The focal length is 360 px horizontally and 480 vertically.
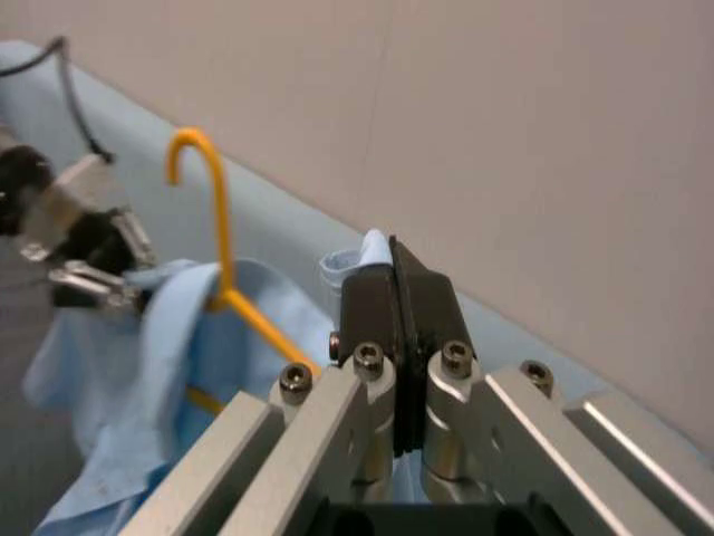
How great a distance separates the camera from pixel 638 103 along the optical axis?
1.711ft

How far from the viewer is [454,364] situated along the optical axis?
9.0 centimetres

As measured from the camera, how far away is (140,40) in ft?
3.374

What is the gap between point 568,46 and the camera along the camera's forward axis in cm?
54.6

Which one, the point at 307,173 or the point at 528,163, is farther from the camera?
the point at 307,173

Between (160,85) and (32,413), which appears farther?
(160,85)

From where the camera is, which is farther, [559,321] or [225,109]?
[225,109]

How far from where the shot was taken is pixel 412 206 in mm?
736

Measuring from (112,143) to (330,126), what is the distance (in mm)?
641

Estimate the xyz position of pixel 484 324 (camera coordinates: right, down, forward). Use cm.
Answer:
(23.7, 7.5, 65.5)

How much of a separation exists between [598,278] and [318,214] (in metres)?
0.534

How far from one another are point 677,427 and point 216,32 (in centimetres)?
110.2

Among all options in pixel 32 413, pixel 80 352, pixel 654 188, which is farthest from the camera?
pixel 32 413

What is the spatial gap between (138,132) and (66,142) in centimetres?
32.2

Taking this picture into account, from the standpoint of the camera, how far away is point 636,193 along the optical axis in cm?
54.6

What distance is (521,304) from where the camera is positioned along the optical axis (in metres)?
0.671

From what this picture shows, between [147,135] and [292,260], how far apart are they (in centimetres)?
50.5

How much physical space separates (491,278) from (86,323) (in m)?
0.628

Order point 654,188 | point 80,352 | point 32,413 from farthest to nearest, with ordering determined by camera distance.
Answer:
point 32,413, point 654,188, point 80,352

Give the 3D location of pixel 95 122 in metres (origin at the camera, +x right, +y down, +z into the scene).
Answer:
(-0.724, -0.307, 1.012)

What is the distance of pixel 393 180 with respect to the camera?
2.439ft

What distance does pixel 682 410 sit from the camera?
0.581 m

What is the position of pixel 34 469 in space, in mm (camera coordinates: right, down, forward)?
(-558, 263, 630)
